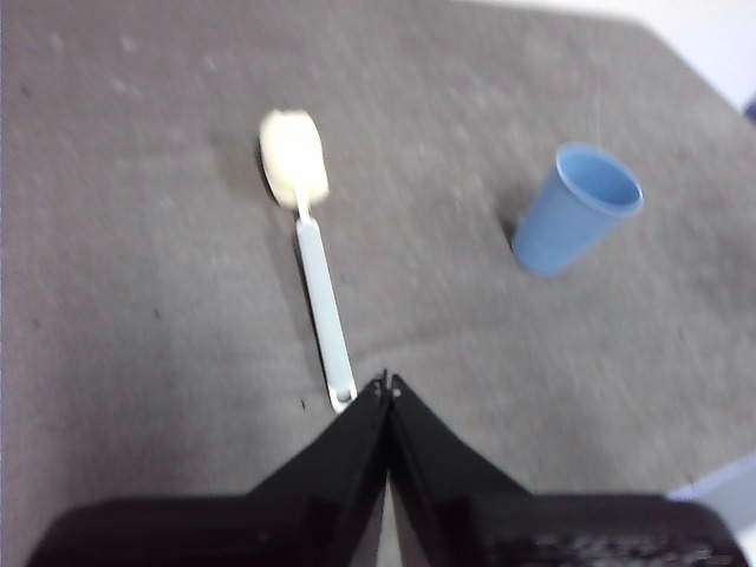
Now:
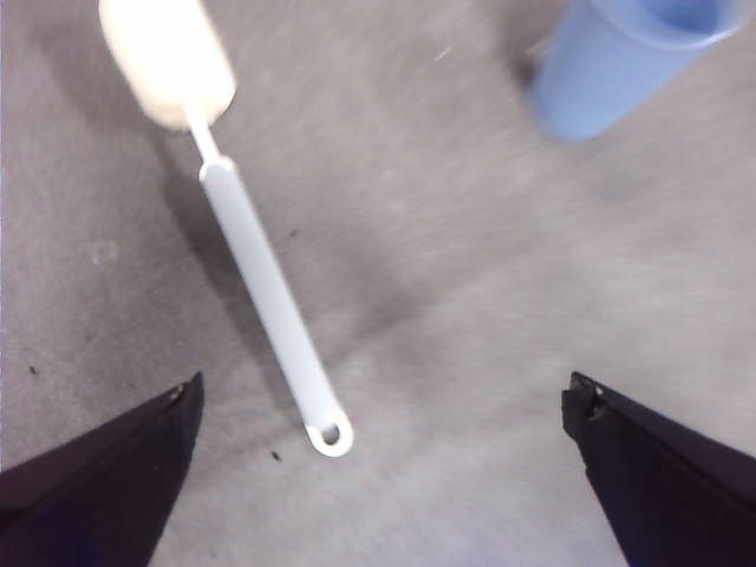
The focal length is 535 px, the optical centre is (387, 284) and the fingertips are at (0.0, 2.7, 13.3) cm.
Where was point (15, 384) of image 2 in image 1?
[142, 317]
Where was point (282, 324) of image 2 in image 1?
[328, 323]
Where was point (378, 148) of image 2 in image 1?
[407, 246]
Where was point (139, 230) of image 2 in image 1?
[247, 254]
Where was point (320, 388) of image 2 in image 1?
[344, 366]
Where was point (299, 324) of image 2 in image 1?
[339, 326]
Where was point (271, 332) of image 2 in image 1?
[319, 326]
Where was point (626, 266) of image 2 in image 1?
[562, 353]
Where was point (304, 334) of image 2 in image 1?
[340, 333]
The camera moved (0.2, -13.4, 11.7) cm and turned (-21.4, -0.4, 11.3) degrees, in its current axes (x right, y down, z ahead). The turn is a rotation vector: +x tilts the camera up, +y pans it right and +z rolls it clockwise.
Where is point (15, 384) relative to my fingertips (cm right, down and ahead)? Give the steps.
Same point in image 1: (142, 317)
Lens distortion: small
Without the rotation = (142, 317) rotated by (21.4, 0.4, -11.3) degrees = (130, 163)
Parallax in y = 163 - 384 = -221 px
Pixels from centre = 163 - 284 = -121 px
Depth = (focal length * move down - pixels from centre * move ahead) / parallax = (535 * (-13.4) - (-121) * 11.7) / (-221) = (-7169 - (-1415.7)) / (-221) = -5753.3 / (-221) = 26.0 cm
Right of the camera ≈ -17.9 cm
Down from the camera ≈ 4.8 cm
Offset = (right, down, depth) - fingertips = (-17.9, 4.8, 26.0) - (0.0, 2.7, 13.3) = (-17.9, 2.1, 12.7) cm
Would closing now pinch that exact spot? no
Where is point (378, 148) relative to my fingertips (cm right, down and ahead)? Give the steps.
Same point in image 1: (407, 246)
Lens distortion: small
Without the rotation = (407, 246) rotated by (21.4, 0.4, -11.3) degrees = (383, 27)
Parallax in y = 27 - 148 = -121 px
Pixels from centre = 27 - 284 = -257 px
Depth = (focal length * move down - pixels from centre * move ahead) / parallax = (535 * (-13.4) - (-257) * 11.7) / (-121) = (-7169 - (-3006.9)) / (-121) = -4162.1 / (-121) = 34.4 cm
Right of the camera = (x - centre x) * depth / focal length = (378 - 387) * 34.4 / 535 = -0.6 cm
Down from the camera = (y - centre y) * depth / focal length = (148 - 284) * 34.4 / 535 = -8.7 cm
Offset = (right, down, depth) - fingertips = (-0.6, -8.7, 34.4) - (0.0, 2.7, 13.3) = (-0.6, -11.4, 21.1) cm
Would closing now pinch that exact spot? no
